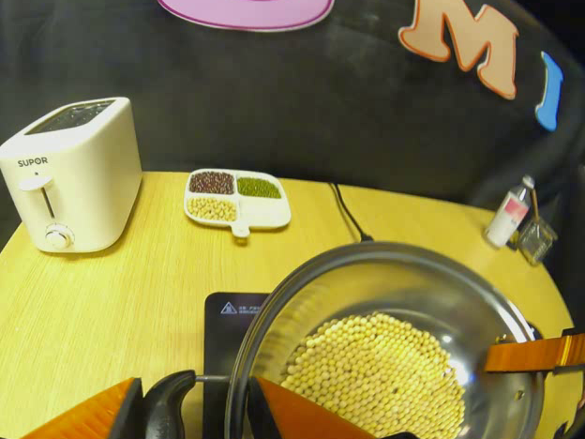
How much distance lies between the pot near <391, 364> and the spot at pixel <236, 90>, point to point? Approx. 44.1cm
How far does the spot at pixel <42, 264> sit from the spot at pixel <302, 424>? Approx. 32.4cm
I want the depth gap: how far behind the pot near <391, 364> is the spot at pixel <236, 90>? Approx. 21.7cm
